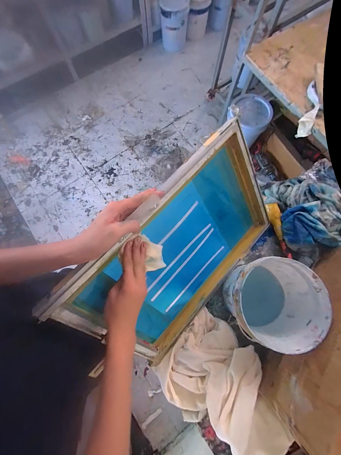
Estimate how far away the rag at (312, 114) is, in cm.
97.8
